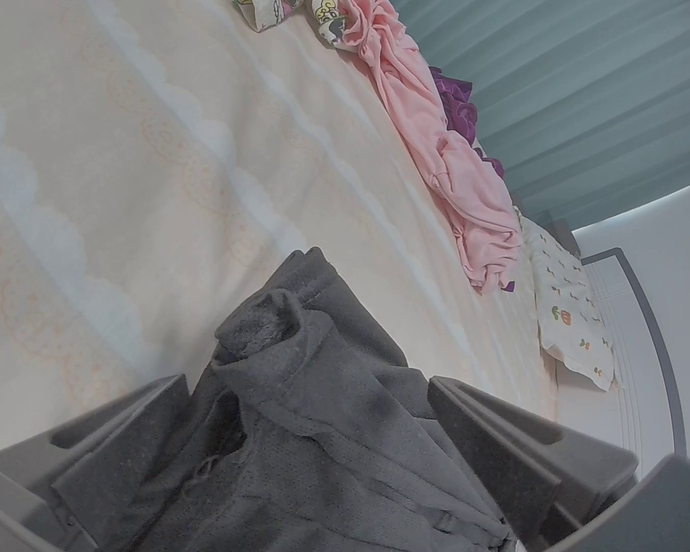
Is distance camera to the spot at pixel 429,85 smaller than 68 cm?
Yes.

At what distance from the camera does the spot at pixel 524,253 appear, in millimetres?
Approx. 836 mm.

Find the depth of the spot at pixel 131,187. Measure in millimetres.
Approx. 73 mm.

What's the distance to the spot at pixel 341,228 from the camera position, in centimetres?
Approx. 15.2 cm.

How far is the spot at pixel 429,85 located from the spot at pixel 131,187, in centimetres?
Approx. 35.2 cm.

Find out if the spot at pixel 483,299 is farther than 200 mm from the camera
Yes.

